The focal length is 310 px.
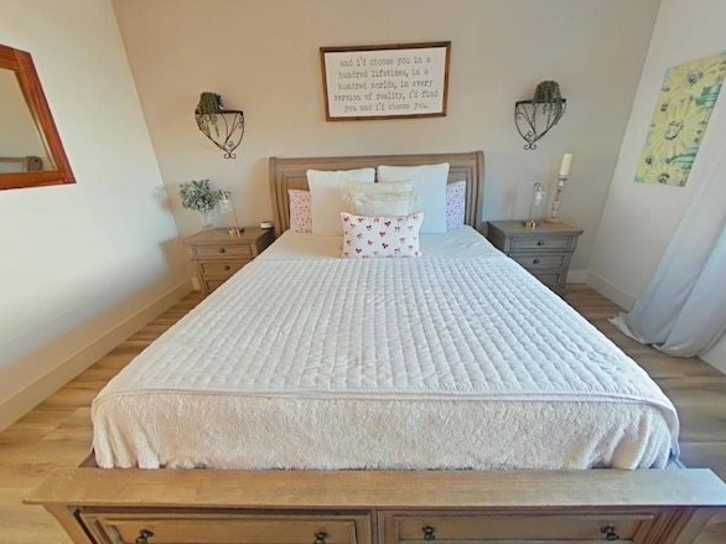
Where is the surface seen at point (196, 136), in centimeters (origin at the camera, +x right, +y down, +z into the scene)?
(-138, -113, 263)

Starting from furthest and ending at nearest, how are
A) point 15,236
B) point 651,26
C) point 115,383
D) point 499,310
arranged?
point 651,26
point 15,236
point 499,310
point 115,383

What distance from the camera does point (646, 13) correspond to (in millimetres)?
2083

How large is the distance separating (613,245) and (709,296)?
37.6 inches

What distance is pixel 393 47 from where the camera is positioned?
2.26 meters

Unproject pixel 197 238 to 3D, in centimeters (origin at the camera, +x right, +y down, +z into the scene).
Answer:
(-131, -27, 253)

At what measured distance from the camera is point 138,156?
2549mm

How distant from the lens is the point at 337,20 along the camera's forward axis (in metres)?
2.24

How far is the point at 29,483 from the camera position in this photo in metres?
1.42

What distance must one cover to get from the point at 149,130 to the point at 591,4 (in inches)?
138

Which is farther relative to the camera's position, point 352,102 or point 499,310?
point 352,102

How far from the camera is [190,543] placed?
1008 millimetres

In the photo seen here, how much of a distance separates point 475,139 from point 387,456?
7.88ft

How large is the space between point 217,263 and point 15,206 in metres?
1.12

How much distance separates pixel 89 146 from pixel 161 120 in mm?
615

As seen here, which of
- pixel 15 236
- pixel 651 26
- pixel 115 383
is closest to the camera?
pixel 115 383

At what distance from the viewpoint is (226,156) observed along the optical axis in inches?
105

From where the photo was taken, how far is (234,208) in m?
2.83

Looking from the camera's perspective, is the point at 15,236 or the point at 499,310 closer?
the point at 499,310

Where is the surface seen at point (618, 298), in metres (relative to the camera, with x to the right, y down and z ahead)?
(2.10, 0.21, 2.49)

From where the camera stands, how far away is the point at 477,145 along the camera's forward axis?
249cm

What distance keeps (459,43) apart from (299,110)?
1306 millimetres

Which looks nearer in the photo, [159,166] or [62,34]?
[62,34]
